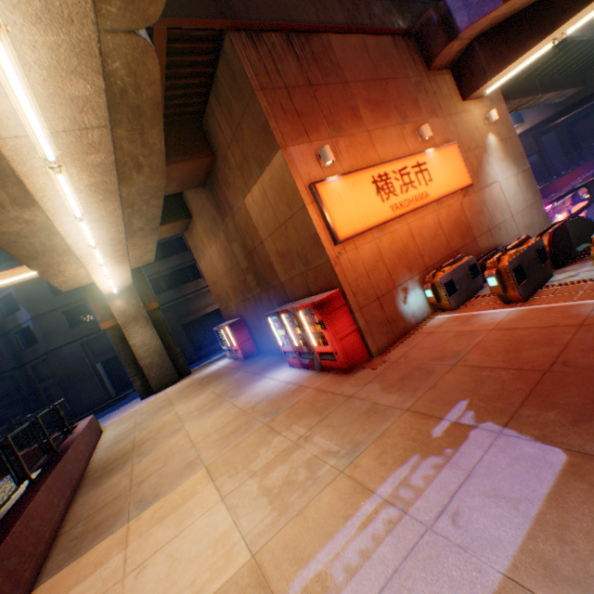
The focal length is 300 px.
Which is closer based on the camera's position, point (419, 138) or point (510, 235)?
point (419, 138)

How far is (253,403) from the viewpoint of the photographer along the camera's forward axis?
8516 mm

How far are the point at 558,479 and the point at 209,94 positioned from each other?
1184cm

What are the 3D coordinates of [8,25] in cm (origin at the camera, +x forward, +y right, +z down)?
(289, -281, -264)

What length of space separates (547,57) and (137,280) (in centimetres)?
3065

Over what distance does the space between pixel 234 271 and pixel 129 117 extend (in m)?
7.65

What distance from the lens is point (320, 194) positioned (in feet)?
24.6

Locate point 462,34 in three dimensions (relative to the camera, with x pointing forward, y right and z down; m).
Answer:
(9.80, 5.47, -8.66)

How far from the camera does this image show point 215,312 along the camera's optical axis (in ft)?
111

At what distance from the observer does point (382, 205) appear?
8445 mm

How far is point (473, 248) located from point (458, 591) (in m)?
10.4

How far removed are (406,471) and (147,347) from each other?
1677 centimetres

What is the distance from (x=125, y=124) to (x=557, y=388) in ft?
29.7

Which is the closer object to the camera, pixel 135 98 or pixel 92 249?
pixel 135 98

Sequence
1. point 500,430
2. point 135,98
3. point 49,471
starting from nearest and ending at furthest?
point 500,430
point 135,98
point 49,471

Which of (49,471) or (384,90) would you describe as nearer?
(49,471)

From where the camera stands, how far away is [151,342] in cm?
1731

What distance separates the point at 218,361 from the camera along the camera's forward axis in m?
18.3

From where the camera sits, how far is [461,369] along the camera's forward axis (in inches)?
212

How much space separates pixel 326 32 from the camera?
905cm

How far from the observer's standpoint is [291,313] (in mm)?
8938

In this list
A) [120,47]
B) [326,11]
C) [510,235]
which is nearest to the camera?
[120,47]

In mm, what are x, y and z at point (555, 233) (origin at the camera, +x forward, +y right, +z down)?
(8141, 7085, -1743)
